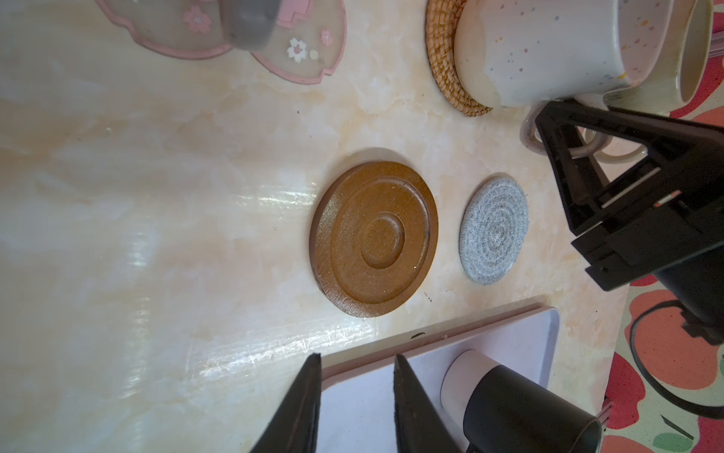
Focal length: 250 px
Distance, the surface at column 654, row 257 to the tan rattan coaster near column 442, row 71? 164 millimetres
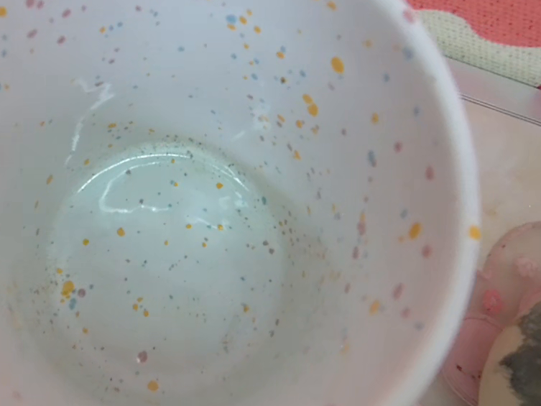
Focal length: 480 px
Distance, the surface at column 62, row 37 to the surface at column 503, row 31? 265 millimetres
